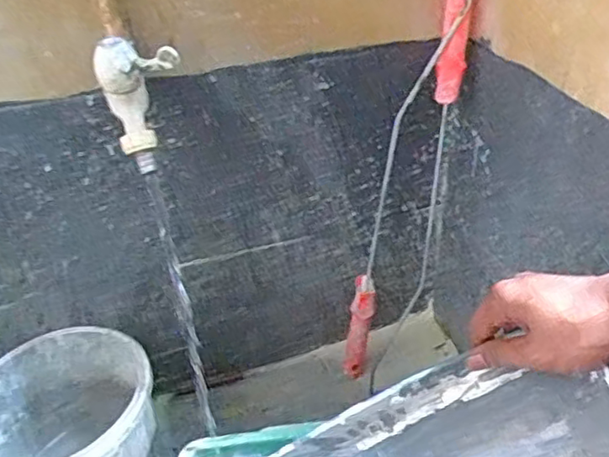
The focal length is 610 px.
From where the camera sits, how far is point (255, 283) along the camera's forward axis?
2.902 ft

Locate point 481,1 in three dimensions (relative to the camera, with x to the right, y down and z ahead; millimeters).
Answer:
(198, -255, 688)

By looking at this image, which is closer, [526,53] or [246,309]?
[526,53]

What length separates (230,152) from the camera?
758mm

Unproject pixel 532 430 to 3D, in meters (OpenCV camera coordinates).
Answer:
(0.174, 0.155, 0.470)

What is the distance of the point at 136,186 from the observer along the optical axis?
29.16 inches

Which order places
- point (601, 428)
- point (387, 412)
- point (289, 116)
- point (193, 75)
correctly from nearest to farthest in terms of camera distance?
point (601, 428) → point (387, 412) → point (193, 75) → point (289, 116)

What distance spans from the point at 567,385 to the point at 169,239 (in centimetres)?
51.1

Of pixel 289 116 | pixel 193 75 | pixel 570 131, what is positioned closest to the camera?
pixel 570 131

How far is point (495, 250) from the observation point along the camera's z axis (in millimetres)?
797

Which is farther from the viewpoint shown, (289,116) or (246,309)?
(246,309)

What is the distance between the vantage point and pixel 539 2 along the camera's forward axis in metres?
0.627

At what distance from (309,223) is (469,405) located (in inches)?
15.53

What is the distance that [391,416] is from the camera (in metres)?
0.556

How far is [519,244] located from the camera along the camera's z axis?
0.739 m

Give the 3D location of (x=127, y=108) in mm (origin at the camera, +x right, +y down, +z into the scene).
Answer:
(-162, -110, 563)

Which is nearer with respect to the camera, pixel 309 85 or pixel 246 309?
pixel 309 85

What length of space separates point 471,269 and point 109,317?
507 mm

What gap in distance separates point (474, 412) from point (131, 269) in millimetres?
478

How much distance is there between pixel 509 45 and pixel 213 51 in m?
0.327

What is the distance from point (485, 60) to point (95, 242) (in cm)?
52.0

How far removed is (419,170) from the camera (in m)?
0.882

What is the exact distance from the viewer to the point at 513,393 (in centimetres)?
49.5
